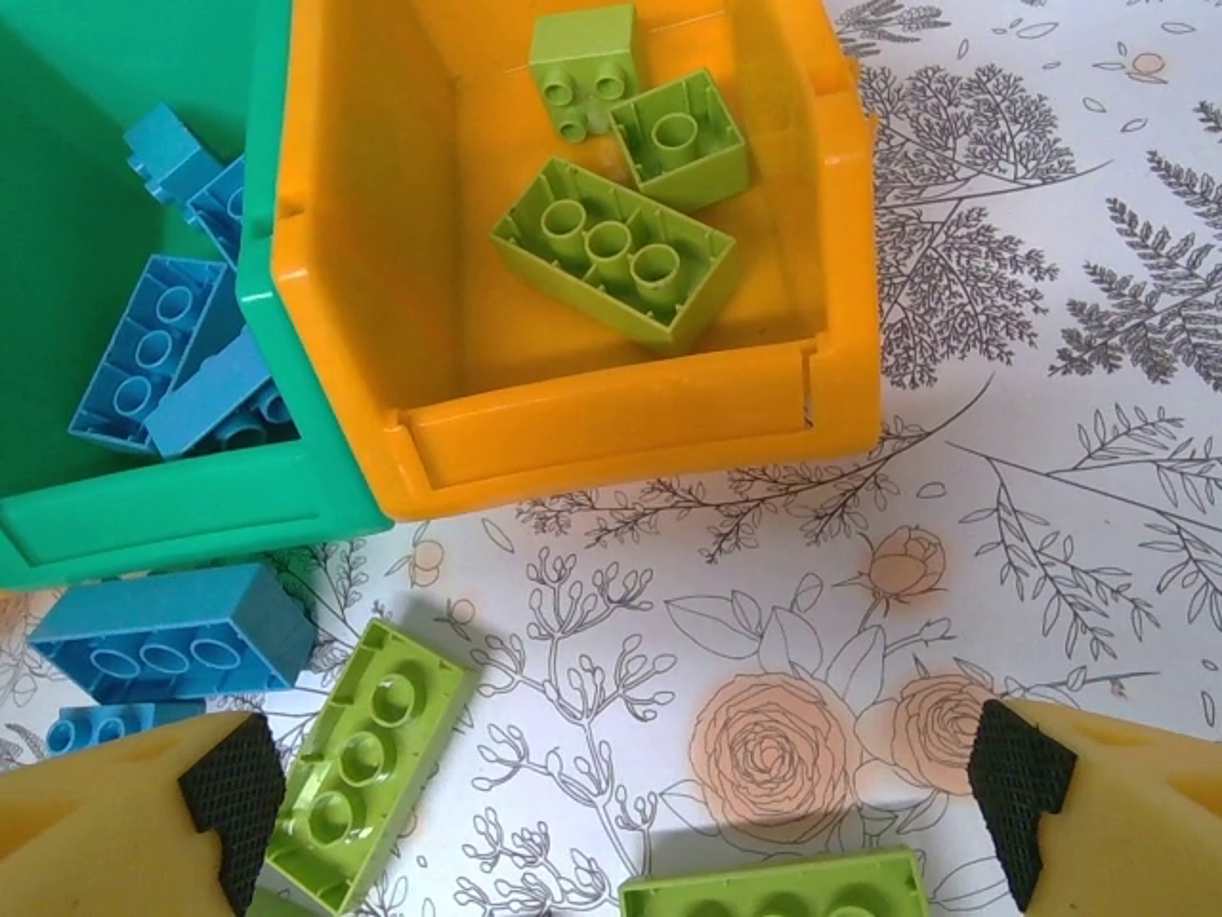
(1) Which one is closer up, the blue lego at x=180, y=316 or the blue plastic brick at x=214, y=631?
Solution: The blue plastic brick.
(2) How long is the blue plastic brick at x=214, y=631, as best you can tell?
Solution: 70 millimetres.
